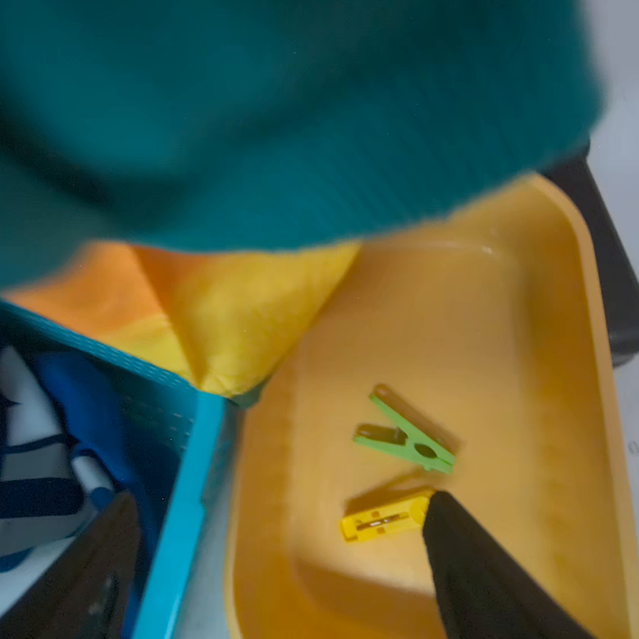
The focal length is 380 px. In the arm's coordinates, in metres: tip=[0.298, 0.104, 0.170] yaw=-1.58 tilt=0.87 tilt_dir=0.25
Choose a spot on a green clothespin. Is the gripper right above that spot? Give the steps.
Green clothespin: pixel (405, 437)
Going straight down, the gripper lands at: (357, 480)
Error right in the picture ≈ 0.031 m
Error up in the picture ≈ 0.023 m
Picture right, in the arm's axes = (cos(yaw), sin(yaw)) = (cos(-1.58), sin(-1.58)) = (-0.009, -1.000)
Picture up, in the arm's axes = (-sin(yaw), cos(yaw)) = (1.000, -0.009)
Move = error right × picture right + error up × picture up = 0.031 × (-0.009, -1.000) + 0.023 × (1.000, -0.009) = (0.023, -0.031) m
Target = tip + move = (0.298, 0.104) + (0.023, -0.031) = (0.321, 0.073) m
Distance to move = √(0.023² + (-0.031)²) = 0.039 m
Lined up (within 0.02 m)? 0.039 ≥ 0.02, so no
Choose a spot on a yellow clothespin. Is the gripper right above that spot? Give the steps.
Yellow clothespin: pixel (381, 522)
Going straight down, the gripper lands at: (357, 480)
Error right in the picture ≈ 0.014 m
Error up in the picture ≈ -0.020 m
Picture right, in the arm's axes = (cos(yaw), sin(yaw)) = (cos(-1.58), sin(-1.58)) = (-0.009, -1.000)
Picture up, in the arm's axes = (-sin(yaw), cos(yaw)) = (1.000, -0.009)
Move = error right × picture right + error up × picture up = 0.014 × (-0.009, -1.000) + (-0.020) × (1.000, -0.009) = (-0.020, -0.014) m
Target = tip + move = (0.298, 0.104) + (-0.020, -0.014) = (0.278, 0.090) m
Distance to move = √((-0.020)² + (-0.014)²) = 0.024 m
Lined up (within 0.02 m)? 0.024 ≥ 0.02, so no
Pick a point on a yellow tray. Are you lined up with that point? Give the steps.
Yellow tray: pixel (521, 321)
Going straight down, the gripper lands at: (357, 480)
Error right in the picture ≈ 0.104 m
Error up in the picture ≈ 0.085 m
Picture right, in the arm's axes = (cos(yaw), sin(yaw)) = (cos(-1.58), sin(-1.58)) = (-0.009, -1.000)
Picture up, in the arm's axes = (-sin(yaw), cos(yaw)) = (1.000, -0.009)
Move = error right × picture right + error up × picture up = 0.104 × (-0.009, -1.000) + 0.085 × (1.000, -0.009) = (0.084, -0.105) m
Target = tip + move = (0.298, 0.104) + (0.084, -0.105) = (0.382, -0.001) m
Distance to move = √(0.084² + (-0.105)²) = 0.134 m
Lined up (within 0.02 m)? 0.134 ≥ 0.02, so no
